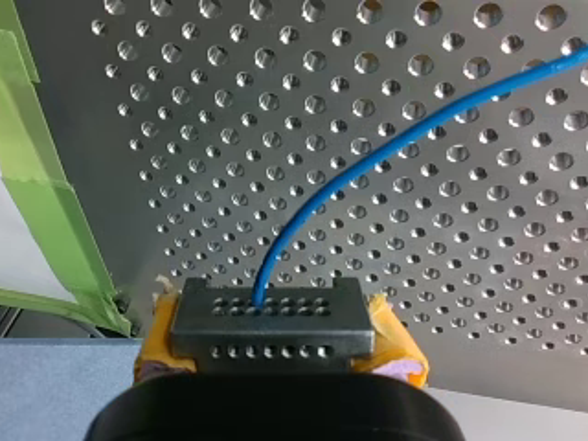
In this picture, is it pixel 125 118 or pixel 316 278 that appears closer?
pixel 125 118

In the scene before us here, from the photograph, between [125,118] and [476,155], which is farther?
[125,118]

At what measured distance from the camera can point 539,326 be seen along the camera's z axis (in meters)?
0.313

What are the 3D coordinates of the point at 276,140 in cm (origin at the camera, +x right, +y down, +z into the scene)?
(-0.8, -3.7, 25.7)

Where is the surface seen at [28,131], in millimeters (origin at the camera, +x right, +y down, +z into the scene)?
(-138, -46, 283)

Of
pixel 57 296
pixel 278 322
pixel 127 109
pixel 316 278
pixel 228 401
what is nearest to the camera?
pixel 228 401

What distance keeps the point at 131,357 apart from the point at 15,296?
10.4cm

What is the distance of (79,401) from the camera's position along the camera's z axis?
0.458m

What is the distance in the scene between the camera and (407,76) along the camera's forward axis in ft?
0.723

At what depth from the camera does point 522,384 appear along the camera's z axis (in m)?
0.359

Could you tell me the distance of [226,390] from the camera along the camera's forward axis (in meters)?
0.079

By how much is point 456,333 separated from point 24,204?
27.0 centimetres

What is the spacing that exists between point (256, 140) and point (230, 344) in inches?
6.62

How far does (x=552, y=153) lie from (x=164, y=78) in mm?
165

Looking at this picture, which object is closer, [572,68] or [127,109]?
[572,68]

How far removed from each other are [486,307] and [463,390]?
0.313 feet

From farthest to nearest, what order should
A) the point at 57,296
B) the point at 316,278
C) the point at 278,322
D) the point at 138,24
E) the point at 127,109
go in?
the point at 57,296 > the point at 316,278 > the point at 127,109 > the point at 138,24 > the point at 278,322

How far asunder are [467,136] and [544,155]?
3.2cm

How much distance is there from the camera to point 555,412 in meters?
0.382

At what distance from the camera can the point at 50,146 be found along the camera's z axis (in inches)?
11.29

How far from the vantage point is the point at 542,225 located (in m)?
0.263

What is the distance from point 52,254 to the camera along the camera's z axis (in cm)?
36.1

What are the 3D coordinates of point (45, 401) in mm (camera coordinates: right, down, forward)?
(-212, 154, 457)
